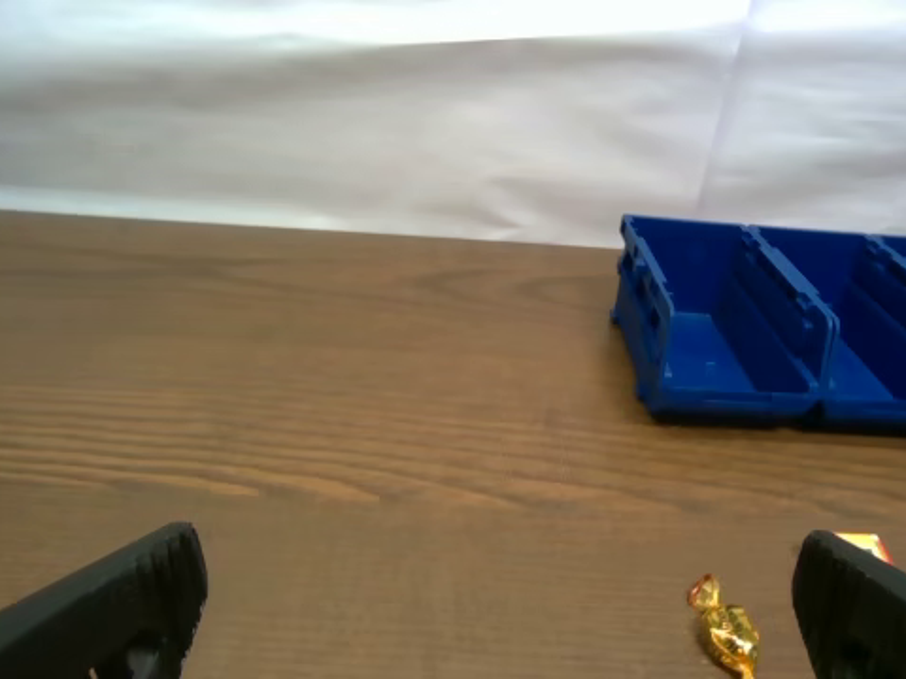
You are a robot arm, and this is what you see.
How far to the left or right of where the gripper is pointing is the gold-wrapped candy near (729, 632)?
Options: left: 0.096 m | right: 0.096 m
right: 0.096 m
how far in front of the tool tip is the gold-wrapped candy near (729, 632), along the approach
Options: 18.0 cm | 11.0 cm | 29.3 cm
11.0 cm
